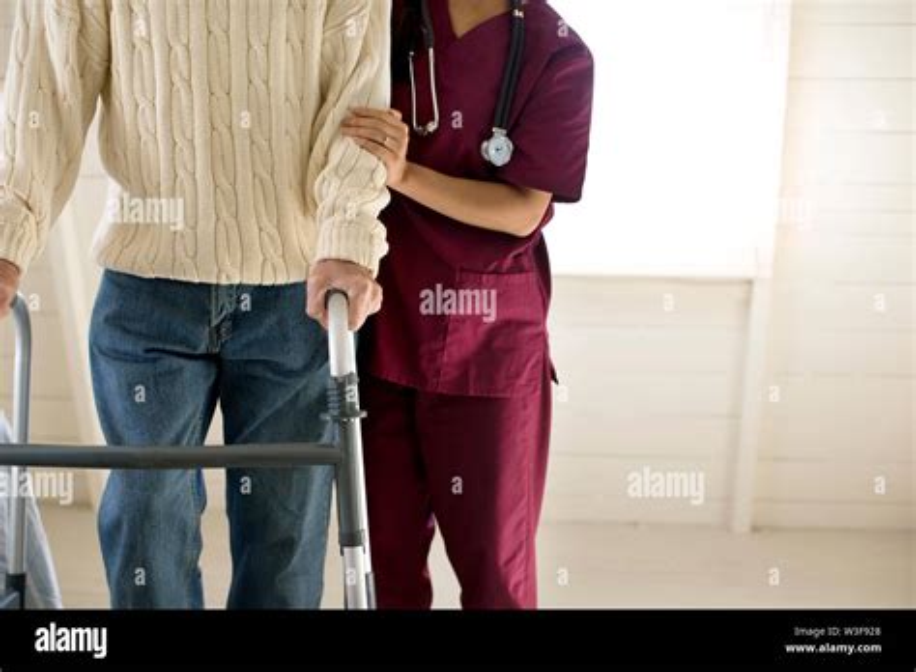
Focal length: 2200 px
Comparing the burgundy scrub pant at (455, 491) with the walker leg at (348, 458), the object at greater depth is the burgundy scrub pant.
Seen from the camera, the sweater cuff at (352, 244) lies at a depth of 3.3 metres.
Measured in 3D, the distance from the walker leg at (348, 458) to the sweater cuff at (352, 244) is 0.3 metres.
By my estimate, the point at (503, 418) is 3.9 metres from the camera.
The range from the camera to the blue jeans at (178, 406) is 3.5 metres.
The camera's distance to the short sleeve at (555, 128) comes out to 3.8 metres.
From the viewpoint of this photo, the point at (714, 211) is 5.2 metres away.
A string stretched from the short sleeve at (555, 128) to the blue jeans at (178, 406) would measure 0.8 metres.
